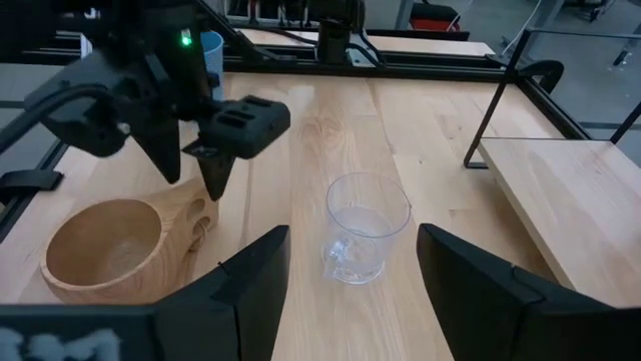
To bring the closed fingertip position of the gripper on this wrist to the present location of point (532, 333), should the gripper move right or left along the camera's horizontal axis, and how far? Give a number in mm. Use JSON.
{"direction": "right", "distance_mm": 26}

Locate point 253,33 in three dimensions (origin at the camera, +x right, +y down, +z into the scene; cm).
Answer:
(-14.1, -30.6, 66.5)

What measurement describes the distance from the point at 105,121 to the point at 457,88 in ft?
1.864

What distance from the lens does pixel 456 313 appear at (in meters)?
0.081

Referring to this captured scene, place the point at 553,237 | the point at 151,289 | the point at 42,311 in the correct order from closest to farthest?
the point at 42,311
the point at 151,289
the point at 553,237

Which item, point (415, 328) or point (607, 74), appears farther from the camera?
point (607, 74)

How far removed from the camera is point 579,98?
7.891 feet

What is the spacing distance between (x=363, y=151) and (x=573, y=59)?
11.390ft

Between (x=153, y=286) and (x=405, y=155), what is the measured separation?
0.336 m

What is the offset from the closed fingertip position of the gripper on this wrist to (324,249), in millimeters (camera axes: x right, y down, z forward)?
(-8, 51, 225)

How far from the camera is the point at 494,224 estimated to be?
0.376 m

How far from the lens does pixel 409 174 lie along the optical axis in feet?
1.384

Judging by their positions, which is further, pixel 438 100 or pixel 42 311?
pixel 438 100

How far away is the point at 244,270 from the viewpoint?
2.81 inches

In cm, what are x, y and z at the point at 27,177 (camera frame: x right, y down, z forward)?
(-32.3, -0.4, 35.1)

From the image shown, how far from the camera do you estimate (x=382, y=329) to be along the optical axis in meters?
0.283

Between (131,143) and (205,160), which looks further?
(131,143)

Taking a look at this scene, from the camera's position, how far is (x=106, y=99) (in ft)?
0.589

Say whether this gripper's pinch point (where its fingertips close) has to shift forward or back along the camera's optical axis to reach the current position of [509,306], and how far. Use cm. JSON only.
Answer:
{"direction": "back", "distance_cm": 4.8}

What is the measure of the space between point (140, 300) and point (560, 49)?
390.8cm

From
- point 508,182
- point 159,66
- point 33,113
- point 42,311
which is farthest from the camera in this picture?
point 508,182

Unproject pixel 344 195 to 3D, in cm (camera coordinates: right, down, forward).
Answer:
(2.0, 1.2, 29.6)

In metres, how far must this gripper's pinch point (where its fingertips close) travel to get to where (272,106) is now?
0.141

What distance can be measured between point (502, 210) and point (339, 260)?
24.1 cm

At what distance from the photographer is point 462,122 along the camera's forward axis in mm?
515

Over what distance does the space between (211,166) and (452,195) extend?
0.958 feet

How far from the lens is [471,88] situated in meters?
0.594
